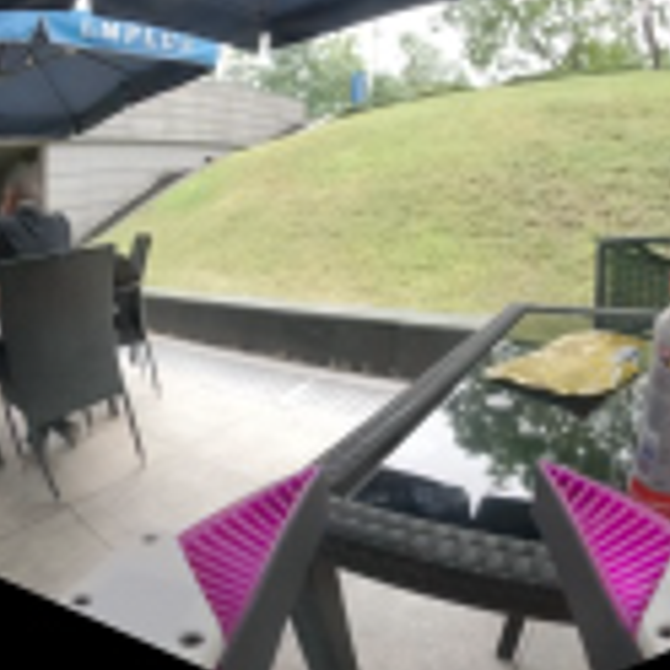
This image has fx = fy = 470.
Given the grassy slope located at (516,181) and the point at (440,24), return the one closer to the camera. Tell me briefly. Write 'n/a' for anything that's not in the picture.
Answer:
The nearer one is the grassy slope located at (516,181).
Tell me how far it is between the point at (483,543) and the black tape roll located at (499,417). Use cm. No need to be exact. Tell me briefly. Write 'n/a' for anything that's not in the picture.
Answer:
n/a
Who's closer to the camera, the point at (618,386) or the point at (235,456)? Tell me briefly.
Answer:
The point at (618,386) is nearer the lens.
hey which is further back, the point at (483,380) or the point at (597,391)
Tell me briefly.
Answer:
I think the point at (483,380).
